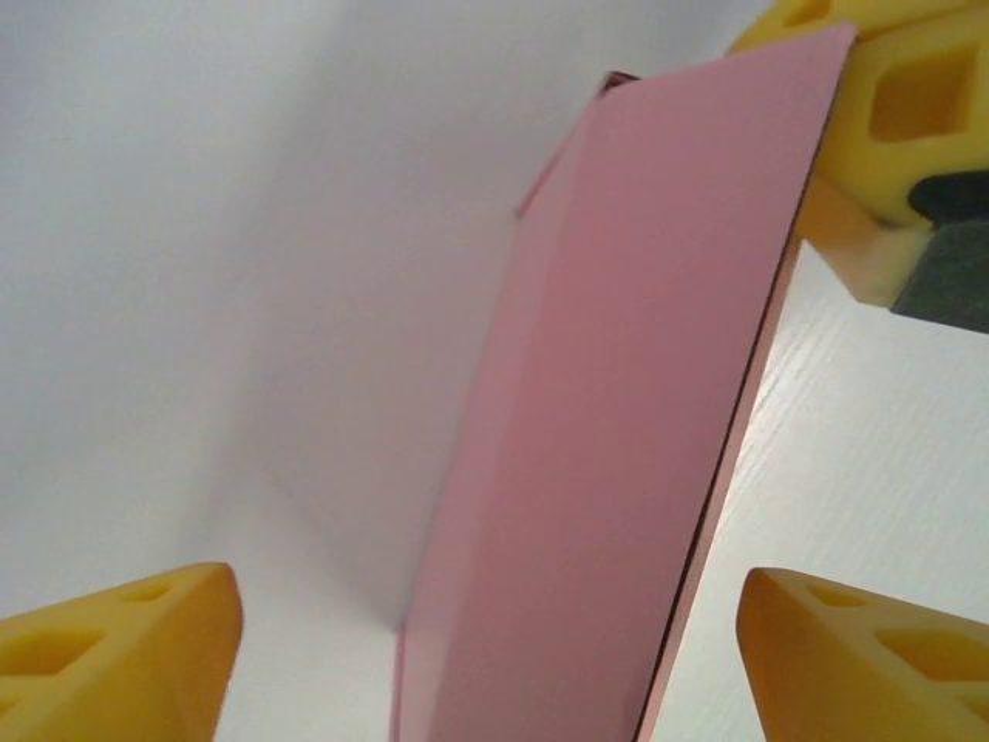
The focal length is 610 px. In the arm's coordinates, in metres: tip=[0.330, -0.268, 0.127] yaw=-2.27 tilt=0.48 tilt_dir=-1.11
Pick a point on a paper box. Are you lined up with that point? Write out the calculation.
Paper box: at (618, 433)
Going straight down, the gripper lands at: (433, 468)
Error right in the image ≈ 0.017 m
Error up in the image ≈ 0.025 m
Image right, in the arm's axes = (cos(yaw), sin(yaw)) = (cos(-2.27), sin(-2.27)) = (-0.644, -0.765)
Image up, in the arm's axes = (-sin(yaw), cos(yaw)) = (0.765, -0.644)
Move = error right × image right + error up × image up = 0.017 × (-0.644, -0.765) + 0.025 × (0.765, -0.644) = (0.008, -0.029) m
Target = tip + move = (0.330, -0.268) + (0.008, -0.029) = (0.338, -0.297) m
Length of the move = √(0.008² + (-0.029)²) = 0.030 m
Lined up (within 0.02 m)? 0.030 ≥ 0.02, so no
